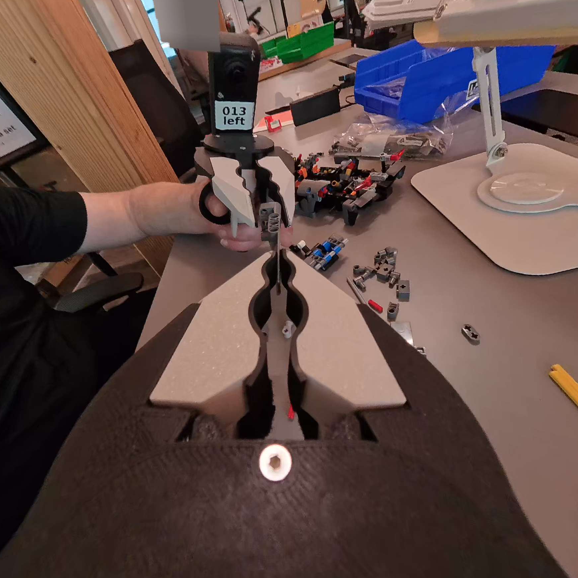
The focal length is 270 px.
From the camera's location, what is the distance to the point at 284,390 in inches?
8.99

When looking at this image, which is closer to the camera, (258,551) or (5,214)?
(258,551)

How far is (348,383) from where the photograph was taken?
0.230 feet

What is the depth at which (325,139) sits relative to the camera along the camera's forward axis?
0.59 metres

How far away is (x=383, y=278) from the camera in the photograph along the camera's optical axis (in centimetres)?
27.7

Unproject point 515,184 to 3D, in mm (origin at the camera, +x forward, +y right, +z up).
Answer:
(309, 255, 119)

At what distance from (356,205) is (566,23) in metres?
0.20

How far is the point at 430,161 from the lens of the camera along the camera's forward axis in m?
0.42

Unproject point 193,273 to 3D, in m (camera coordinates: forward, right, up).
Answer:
(0.376, -0.137, 0.024)

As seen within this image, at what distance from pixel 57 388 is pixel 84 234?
22.9cm

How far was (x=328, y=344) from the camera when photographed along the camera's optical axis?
0.08 meters

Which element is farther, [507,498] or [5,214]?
[5,214]

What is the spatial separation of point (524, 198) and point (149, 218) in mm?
493

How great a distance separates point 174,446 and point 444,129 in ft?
1.77

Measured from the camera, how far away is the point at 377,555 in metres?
0.04

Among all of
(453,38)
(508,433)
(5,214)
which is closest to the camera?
(508,433)

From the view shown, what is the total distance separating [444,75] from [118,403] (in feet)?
2.05

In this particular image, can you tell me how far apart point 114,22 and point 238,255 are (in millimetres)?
5293

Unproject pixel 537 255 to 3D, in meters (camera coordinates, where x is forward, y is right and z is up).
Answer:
(0.250, 0.224, 0.031)

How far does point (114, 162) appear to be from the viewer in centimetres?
64.0

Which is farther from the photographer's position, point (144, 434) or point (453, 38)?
point (453, 38)

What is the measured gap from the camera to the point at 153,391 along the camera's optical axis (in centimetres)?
6.5

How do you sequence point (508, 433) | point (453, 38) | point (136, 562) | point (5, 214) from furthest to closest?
point (5, 214), point (453, 38), point (508, 433), point (136, 562)
